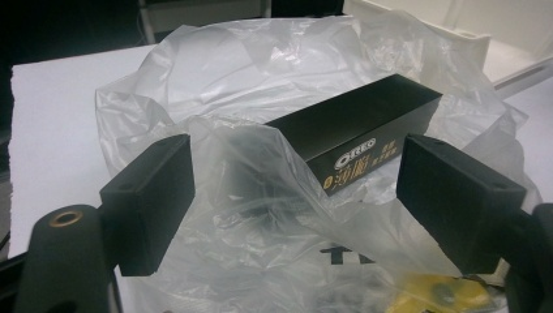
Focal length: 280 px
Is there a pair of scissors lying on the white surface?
No, there are no scissors visible on the white surface.
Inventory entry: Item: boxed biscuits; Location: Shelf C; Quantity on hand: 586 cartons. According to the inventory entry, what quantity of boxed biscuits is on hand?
586 cartons
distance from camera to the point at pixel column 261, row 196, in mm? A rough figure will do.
147 mm
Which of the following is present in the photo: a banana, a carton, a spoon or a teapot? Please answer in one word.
Carton
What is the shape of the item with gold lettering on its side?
A long rectangular box
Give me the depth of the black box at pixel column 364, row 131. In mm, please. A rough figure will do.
197 mm
